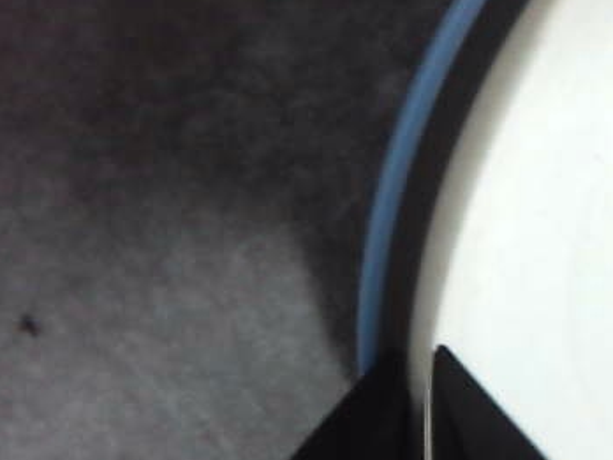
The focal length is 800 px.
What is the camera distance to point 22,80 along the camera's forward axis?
0.125m

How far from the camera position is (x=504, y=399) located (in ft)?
0.512

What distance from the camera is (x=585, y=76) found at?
0.134m

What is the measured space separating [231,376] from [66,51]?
0.212ft

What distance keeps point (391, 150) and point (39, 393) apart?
72 mm

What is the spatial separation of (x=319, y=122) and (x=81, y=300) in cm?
4.9

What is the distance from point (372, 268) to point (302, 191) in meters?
0.021

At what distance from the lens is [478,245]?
0.140 metres

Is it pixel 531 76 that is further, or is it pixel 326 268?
pixel 326 268

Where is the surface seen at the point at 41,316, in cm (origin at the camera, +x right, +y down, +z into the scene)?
(-4.3, 1.4, 14.0)

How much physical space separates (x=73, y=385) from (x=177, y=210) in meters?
0.035

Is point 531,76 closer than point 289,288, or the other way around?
point 531,76

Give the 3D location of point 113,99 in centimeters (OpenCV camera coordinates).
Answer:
(-3.0, -2.1, 13.0)

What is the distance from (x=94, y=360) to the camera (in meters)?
0.145

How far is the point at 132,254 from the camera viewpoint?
5.51 inches

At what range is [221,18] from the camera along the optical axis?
0.129 metres

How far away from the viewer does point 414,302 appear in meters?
0.135

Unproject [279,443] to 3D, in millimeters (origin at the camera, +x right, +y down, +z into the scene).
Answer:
(-5, 42, 162)

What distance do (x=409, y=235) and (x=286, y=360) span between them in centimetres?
3.7

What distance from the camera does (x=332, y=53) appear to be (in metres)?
0.135

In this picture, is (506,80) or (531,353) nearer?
(506,80)
